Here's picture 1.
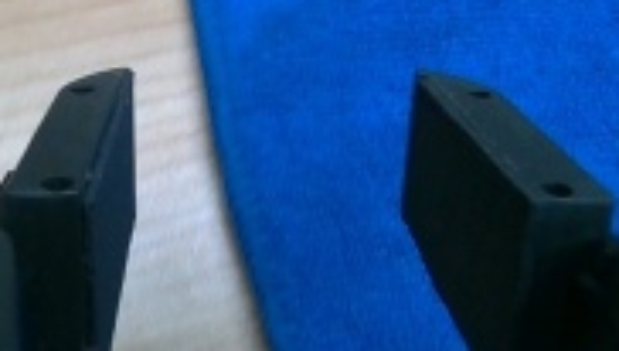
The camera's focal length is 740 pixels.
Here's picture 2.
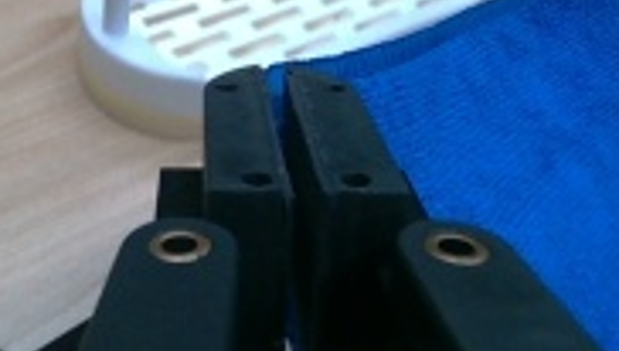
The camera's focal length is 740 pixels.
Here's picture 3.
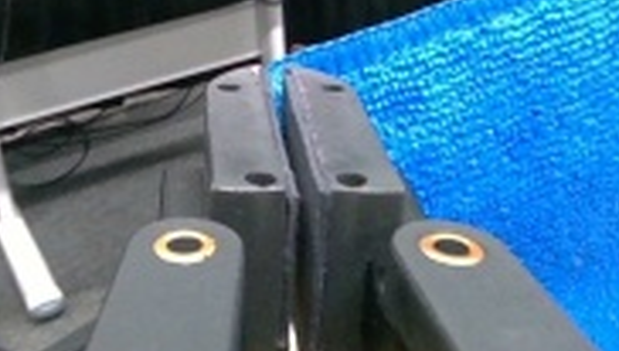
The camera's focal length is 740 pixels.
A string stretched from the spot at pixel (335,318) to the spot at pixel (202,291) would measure 2.3 cm.
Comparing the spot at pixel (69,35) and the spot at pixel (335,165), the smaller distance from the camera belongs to the spot at pixel (335,165).
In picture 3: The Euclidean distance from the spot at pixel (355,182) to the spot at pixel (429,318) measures 2.1 cm.
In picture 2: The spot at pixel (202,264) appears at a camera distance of 6.9 cm.
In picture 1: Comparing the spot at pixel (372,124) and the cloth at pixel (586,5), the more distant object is the cloth at pixel (586,5).
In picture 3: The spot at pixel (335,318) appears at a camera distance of 8.6 cm.
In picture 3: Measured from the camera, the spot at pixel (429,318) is 6.8 cm away.
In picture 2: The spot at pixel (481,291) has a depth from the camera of 6.9 cm.
